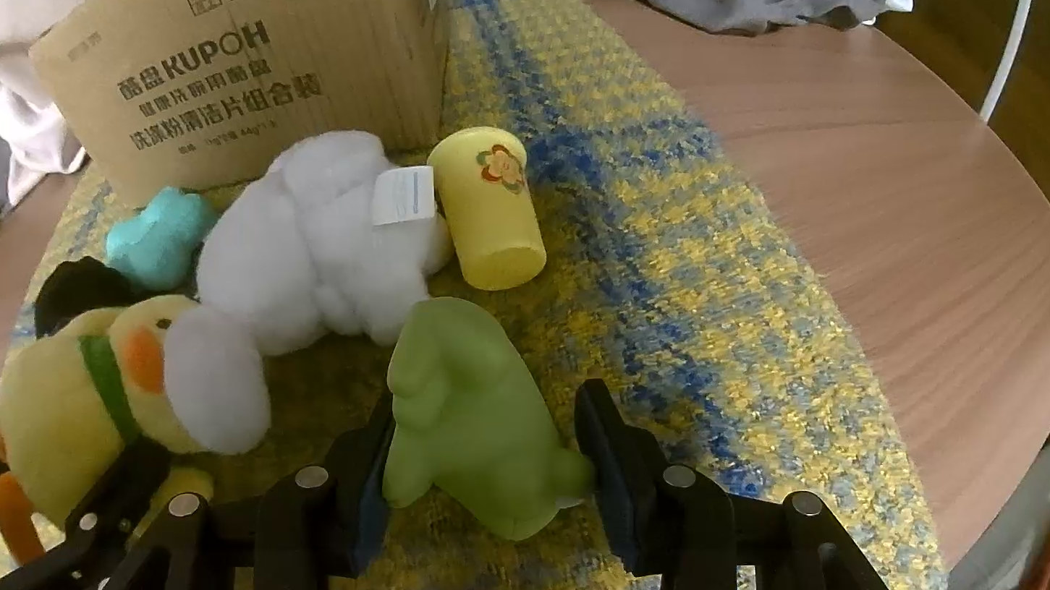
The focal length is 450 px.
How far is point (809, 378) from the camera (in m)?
0.130
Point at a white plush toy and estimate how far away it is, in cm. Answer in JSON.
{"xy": [295, 261], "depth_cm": 12.9}
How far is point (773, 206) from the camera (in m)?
0.185
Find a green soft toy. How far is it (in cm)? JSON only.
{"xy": [476, 431], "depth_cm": 9.2}
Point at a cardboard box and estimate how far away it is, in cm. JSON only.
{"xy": [295, 16], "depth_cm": 15.5}
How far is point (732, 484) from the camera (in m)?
0.115
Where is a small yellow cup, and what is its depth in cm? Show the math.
Position in the image: (480, 163)
Edge pixels: (468, 128), (516, 285)
Size in the image = √((516 - 468)² + (285 - 128)²) = 164 px
Physical size ≈ 6.4 cm
Distance = focal length × physical size / size in the image = 450 × 6.4 / 164 = 17.6 cm
